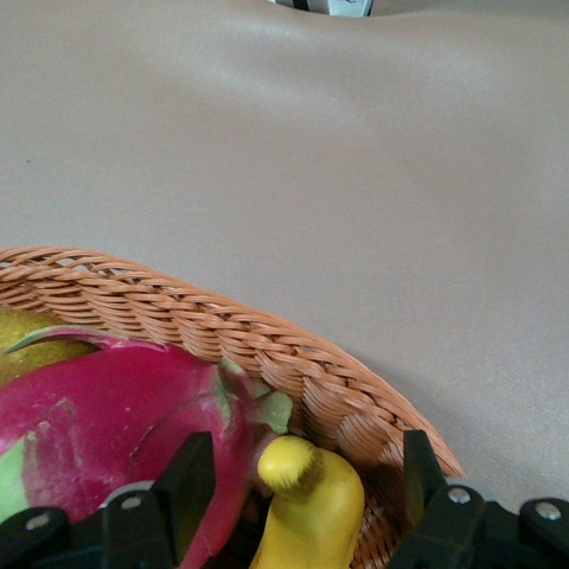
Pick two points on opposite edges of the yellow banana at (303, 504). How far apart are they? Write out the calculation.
Real size ≈ 3.3 cm
Opposite edges: (271, 502), (362, 508)
Apparent size = √((362 - 271)² + (508 - 502)²) = 91 px
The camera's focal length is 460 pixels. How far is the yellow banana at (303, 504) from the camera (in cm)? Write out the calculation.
Depth = focal length × real size / apparent size = 460 × 3.3 / 91 = 16.7 cm
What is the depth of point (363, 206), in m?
0.270
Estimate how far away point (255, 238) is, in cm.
27.5
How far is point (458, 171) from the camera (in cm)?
26.8
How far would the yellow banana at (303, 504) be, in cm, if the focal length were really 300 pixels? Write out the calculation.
Depth = focal length × real size / apparent size = 300 × 3.3 / 91 = 10.9 cm
